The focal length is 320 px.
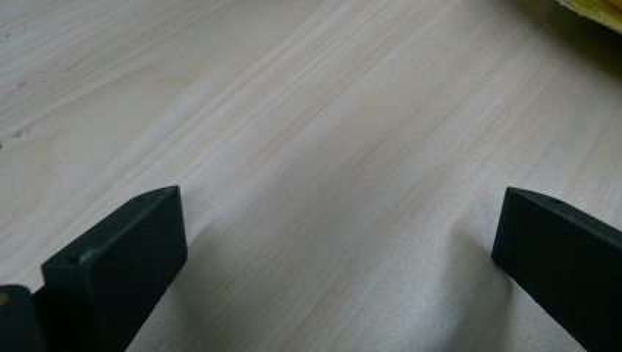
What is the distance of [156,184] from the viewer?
11.9 centimetres

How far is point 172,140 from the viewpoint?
0.126m

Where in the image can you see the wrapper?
(596, 6)

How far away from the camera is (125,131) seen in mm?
129

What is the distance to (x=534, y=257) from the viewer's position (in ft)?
0.250

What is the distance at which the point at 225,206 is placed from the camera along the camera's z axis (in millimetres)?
114

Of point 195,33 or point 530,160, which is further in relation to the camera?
point 195,33

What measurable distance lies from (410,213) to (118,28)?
0.167m

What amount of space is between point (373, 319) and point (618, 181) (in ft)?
0.338

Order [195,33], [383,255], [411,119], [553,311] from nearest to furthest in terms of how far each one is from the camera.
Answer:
[553,311], [383,255], [411,119], [195,33]

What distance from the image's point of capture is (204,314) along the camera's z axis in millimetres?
98

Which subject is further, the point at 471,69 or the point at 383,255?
the point at 471,69

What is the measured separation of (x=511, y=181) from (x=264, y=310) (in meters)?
0.098

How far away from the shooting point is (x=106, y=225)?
65 millimetres

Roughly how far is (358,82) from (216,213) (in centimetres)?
8.0

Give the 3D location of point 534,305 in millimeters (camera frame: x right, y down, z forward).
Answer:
(65, 38, 91)

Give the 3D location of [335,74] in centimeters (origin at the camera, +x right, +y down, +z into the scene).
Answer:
(1.1, -4.5, 14.0)

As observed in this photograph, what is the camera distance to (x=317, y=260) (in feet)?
0.340
